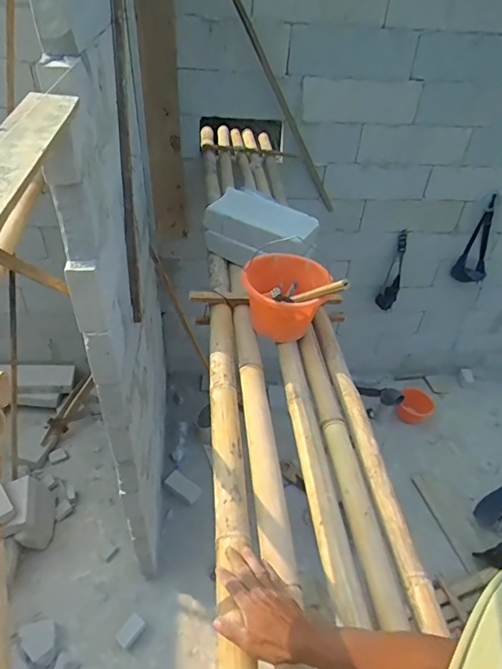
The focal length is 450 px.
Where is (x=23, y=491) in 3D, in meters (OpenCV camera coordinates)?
(-1.221, 0.846, 2.430)

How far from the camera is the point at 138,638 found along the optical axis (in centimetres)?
217.9

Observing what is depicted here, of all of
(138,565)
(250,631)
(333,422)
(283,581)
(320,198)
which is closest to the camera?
(250,631)

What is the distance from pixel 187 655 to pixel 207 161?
8.187ft

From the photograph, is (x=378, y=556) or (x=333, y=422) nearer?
(x=378, y=556)

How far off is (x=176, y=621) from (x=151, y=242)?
1.94 metres

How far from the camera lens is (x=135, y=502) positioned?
2.07m

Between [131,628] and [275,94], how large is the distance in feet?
9.06

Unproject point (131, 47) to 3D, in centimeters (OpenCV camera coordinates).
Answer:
(-49.6, -118.8, 186.7)

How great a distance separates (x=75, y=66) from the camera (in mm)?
1039

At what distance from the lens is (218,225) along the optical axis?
5.255ft

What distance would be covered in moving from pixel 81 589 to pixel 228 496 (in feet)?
6.07

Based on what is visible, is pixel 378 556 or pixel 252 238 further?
pixel 252 238

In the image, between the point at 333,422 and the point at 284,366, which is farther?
the point at 284,366

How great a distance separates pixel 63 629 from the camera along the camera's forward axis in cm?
215.9

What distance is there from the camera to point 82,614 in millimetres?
2204

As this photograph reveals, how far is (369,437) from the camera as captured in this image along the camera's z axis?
3.343ft

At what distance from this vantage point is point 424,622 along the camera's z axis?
29.10 inches

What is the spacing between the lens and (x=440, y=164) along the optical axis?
101.10 inches

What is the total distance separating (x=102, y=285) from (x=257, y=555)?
77.8cm

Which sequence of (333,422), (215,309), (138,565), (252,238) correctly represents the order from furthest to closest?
(138,565)
(252,238)
(215,309)
(333,422)

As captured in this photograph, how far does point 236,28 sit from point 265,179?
749 mm

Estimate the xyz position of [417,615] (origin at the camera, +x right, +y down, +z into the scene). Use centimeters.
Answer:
(27.8, 46.9, 75.5)
